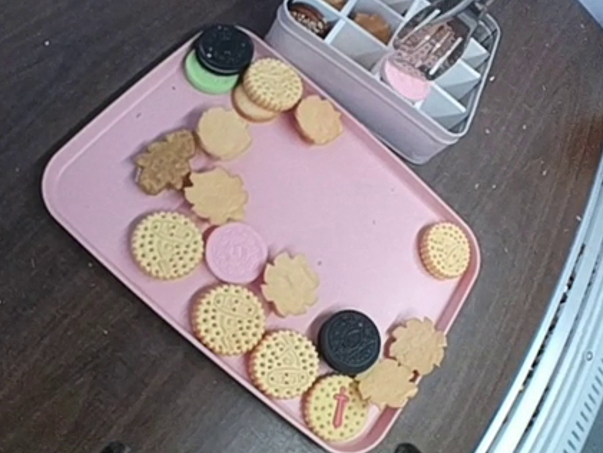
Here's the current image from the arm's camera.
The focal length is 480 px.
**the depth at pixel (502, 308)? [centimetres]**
I'd say 41.1 cm.

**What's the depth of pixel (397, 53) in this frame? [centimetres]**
37.5 cm or so.

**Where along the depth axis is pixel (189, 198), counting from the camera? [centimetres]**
Maybe 32.1 cm.

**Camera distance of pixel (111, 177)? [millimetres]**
About 317 mm from the camera.

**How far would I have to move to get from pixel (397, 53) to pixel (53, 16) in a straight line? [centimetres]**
Around 28.8 cm.

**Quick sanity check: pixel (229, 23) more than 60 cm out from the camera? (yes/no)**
No.

